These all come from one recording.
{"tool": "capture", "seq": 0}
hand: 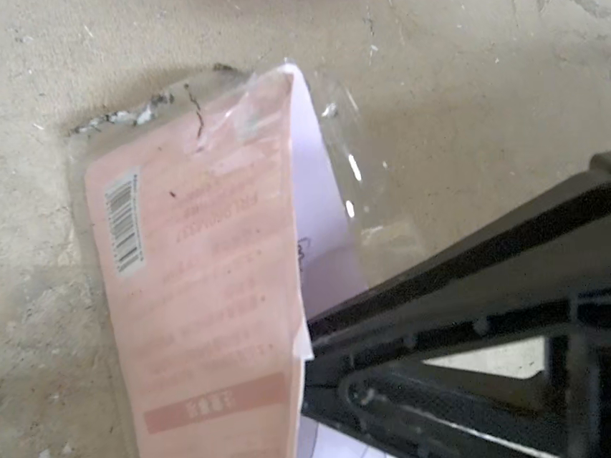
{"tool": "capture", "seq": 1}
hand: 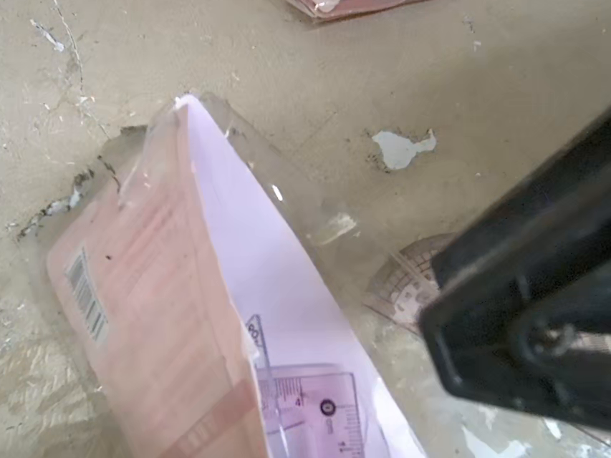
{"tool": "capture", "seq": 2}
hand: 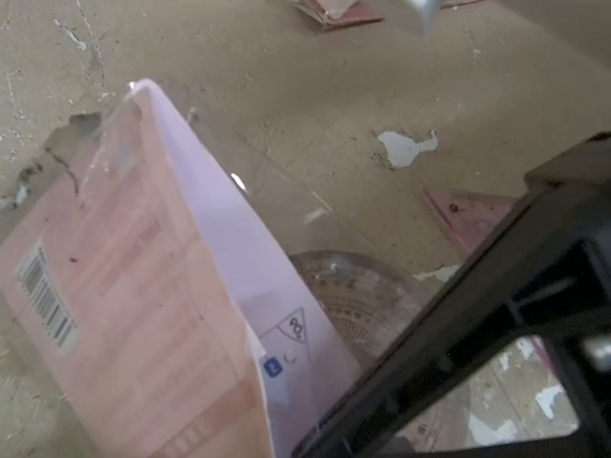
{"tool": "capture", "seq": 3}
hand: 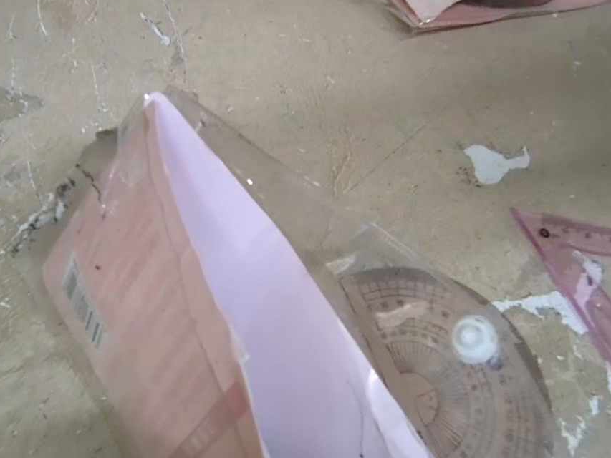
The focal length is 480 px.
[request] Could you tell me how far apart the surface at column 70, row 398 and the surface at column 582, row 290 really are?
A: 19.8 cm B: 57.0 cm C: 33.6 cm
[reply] A: 19.8 cm
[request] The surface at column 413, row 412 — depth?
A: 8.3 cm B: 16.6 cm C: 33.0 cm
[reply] B: 16.6 cm
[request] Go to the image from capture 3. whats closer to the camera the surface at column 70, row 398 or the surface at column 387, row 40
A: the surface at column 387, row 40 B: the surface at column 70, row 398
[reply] B: the surface at column 70, row 398
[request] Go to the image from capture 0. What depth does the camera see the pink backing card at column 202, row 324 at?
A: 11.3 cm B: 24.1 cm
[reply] A: 11.3 cm
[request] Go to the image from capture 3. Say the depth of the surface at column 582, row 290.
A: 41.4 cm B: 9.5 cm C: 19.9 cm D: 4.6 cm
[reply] C: 19.9 cm
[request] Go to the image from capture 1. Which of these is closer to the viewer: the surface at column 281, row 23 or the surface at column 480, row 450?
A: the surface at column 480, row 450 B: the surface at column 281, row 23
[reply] A: the surface at column 480, row 450
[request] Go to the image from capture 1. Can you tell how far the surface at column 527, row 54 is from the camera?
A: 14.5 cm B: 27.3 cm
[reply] B: 27.3 cm
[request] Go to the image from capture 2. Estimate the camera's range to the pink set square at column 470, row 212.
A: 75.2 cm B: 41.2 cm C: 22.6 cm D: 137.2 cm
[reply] C: 22.6 cm
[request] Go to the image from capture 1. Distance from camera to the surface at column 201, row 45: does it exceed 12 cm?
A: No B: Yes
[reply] B: Yes
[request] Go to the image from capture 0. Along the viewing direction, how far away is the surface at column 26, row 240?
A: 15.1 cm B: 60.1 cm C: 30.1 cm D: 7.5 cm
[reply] A: 15.1 cm
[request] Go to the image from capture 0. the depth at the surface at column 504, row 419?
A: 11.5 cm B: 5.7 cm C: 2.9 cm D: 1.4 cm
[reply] A: 11.5 cm
